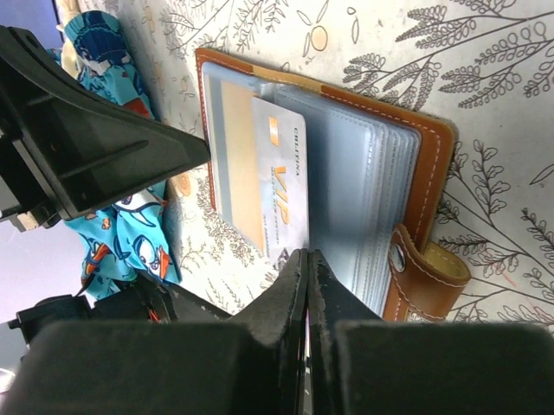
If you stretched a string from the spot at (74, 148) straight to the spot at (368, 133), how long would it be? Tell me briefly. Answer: Approximately 6.8 in.
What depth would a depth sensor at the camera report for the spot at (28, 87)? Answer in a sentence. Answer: I'd say 8.0 in.
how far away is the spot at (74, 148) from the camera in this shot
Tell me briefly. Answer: 8.5 in, roughly.
